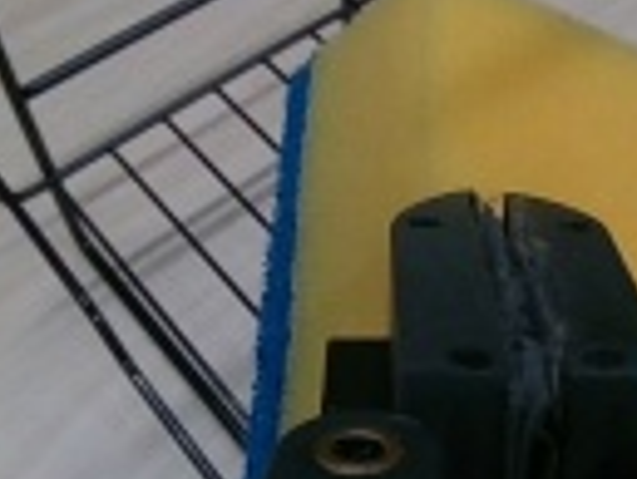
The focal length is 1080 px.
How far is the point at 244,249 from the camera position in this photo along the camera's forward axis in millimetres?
321

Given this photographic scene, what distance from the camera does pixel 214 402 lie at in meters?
0.291

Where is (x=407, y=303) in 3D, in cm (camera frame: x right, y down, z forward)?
(0.8, 0.5, 9.1)

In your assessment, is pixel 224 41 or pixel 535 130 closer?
pixel 535 130

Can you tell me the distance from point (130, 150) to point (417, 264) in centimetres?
26.0

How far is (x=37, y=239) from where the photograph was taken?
0.921 ft

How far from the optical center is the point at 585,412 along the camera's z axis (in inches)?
3.11

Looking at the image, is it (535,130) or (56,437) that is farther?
(56,437)

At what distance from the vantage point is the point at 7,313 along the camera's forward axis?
31.7cm

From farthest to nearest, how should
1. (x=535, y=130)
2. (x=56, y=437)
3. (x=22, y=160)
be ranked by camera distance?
1. (x=22, y=160)
2. (x=56, y=437)
3. (x=535, y=130)

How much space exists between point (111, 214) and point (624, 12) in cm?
18.7

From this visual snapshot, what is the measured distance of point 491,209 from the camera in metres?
0.130

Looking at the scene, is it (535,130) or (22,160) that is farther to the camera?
(22,160)

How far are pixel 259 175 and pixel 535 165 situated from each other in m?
0.203

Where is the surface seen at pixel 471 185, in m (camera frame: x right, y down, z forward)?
(0.019, -0.007, 0.133)

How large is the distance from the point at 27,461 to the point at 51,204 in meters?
0.085

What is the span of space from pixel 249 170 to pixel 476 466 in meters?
0.263

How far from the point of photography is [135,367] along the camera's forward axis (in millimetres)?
285

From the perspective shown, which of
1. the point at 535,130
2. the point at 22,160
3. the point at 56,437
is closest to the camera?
the point at 535,130

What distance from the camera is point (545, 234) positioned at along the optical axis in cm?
11.1

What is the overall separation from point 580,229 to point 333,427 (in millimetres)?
47

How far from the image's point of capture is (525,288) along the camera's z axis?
0.325 ft

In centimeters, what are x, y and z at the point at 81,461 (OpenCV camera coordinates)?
(-6.2, 5.9, 28.8)
